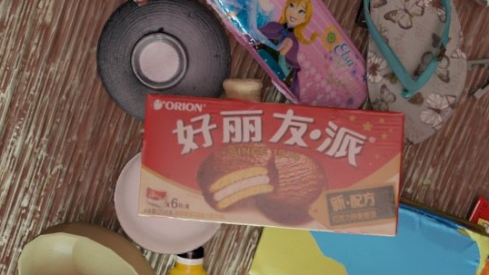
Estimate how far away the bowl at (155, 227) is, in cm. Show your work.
Edge pixels: (120, 171), (203, 245)
Actual span ≈ 11.3 cm
Span in the image = √((203 - 120)² + (245 - 171)²) = 111 px
Focal length ≈ 830 px
Depth = focal length × actual span / span in the image = 830 × 11.3 / 111 = 84.5 cm
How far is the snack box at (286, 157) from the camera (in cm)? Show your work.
Edge pixels: (141, 155), (400, 175)
Actual span ≈ 24.0 cm
Span in the image = √((400 - 141)² + (175 - 155)²) = 260 px
Depth = focal length × actual span / span in the image = 830 × 24.0 / 260 = 76.6 cm
